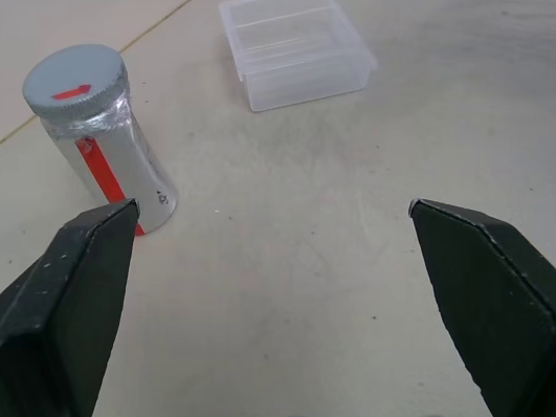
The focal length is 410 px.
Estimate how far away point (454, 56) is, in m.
0.321
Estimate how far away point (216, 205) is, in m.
0.263
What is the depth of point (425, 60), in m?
0.322
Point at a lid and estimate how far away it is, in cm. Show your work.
Pixel: (76, 82)
Endpoints: (27, 102), (123, 64)
Size in pixels = sqrt((123 - 27)^2 + (102 - 64)^2) = 103 px
Real size ≈ 4.8 cm
Depth = focal length * real size / size in pixels = 410 * 4.8 / 103 = 19.1 cm
